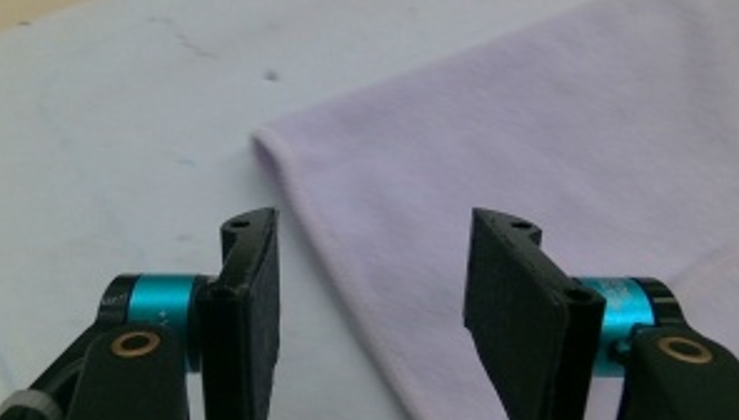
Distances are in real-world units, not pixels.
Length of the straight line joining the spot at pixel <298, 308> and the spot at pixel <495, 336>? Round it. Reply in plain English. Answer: approx 0.10 m
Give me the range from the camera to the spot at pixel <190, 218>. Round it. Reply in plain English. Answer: 0.20 m.
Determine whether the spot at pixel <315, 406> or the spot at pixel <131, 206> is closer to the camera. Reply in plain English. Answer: That would be the spot at pixel <315, 406>.
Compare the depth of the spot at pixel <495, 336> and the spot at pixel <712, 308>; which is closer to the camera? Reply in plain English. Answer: It's the spot at pixel <495, 336>.
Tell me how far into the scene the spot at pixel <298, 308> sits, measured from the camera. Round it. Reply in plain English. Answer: That's 0.19 m.
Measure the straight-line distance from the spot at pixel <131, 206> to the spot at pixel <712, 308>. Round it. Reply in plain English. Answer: They're about 0.22 m apart.
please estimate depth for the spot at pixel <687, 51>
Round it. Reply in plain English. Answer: 0.28 m, roughly.
